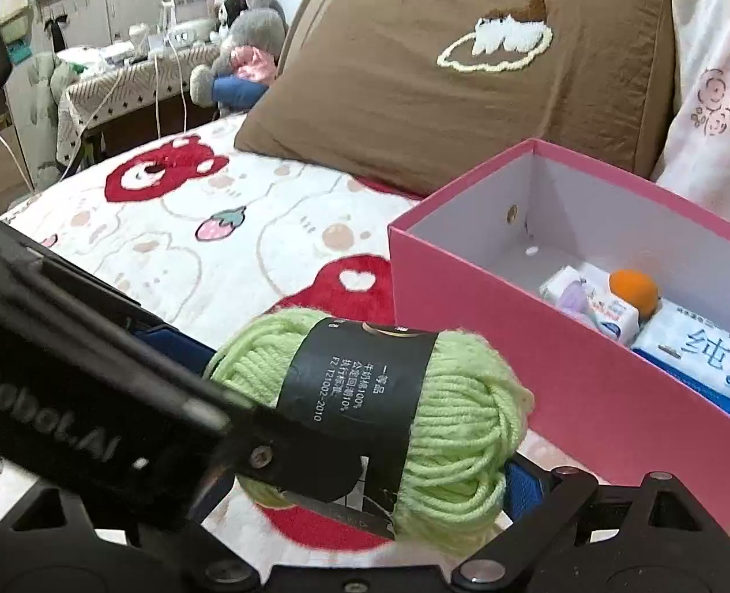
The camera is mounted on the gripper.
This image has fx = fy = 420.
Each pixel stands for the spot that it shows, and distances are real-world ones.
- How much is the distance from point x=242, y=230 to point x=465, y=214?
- 28.1 cm
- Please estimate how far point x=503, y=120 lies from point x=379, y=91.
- 18.7 cm
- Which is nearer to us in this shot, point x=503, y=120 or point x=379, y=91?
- point x=503, y=120
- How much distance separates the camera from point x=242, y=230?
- 50.0 cm
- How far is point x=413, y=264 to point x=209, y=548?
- 22.9 cm
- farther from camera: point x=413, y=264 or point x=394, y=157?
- point x=394, y=157
